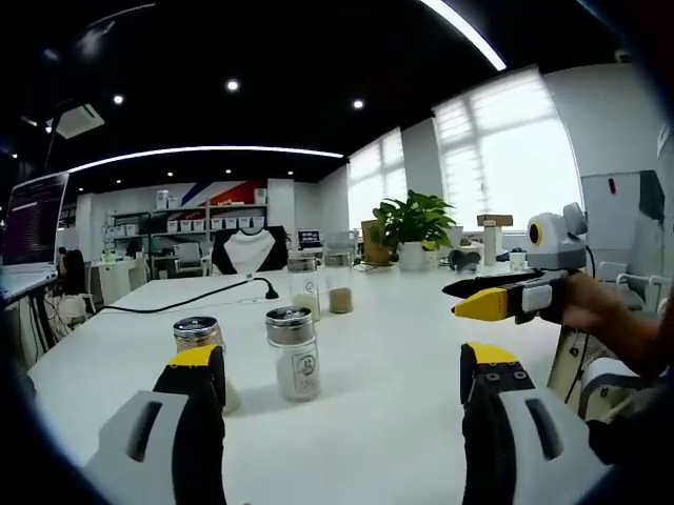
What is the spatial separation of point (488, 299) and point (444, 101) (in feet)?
10.294

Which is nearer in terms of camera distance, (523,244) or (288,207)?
(523,244)

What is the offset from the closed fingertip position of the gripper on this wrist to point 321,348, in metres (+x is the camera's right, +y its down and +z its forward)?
(-0.029, 0.089, 0.167)

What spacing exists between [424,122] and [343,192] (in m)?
2.446

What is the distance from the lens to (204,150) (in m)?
3.625

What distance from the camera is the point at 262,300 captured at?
0.550 metres

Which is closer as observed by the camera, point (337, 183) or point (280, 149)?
point (280, 149)

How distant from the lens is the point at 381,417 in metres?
0.150

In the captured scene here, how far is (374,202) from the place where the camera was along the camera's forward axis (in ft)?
12.360

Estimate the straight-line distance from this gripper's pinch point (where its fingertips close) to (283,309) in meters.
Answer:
0.091

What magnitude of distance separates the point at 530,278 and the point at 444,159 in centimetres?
275.1

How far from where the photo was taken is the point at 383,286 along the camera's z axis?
68.5cm

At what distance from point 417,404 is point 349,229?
4.417 meters

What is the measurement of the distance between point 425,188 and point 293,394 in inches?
116.09

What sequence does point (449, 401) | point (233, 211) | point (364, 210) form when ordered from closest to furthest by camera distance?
1. point (449, 401)
2. point (364, 210)
3. point (233, 211)

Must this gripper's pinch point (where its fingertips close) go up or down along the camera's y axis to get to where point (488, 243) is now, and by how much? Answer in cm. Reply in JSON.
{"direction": "up", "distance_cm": 8.5}

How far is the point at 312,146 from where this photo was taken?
425.1 cm

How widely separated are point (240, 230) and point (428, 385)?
1300mm

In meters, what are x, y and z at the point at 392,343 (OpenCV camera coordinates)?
(0.071, 0.135, 0.298)

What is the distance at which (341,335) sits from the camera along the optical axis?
338mm

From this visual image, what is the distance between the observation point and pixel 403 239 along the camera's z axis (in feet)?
3.136

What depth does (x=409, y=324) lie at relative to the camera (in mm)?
361

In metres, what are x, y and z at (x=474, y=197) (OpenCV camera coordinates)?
(1.482, -0.608, 2.149)

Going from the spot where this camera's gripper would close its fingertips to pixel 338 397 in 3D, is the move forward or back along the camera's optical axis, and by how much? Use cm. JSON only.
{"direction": "forward", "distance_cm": 5.9}

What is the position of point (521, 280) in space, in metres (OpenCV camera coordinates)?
(0.212, 0.035, 0.199)

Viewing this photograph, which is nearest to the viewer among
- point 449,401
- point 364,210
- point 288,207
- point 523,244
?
point 449,401

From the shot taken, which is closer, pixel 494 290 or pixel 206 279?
pixel 494 290
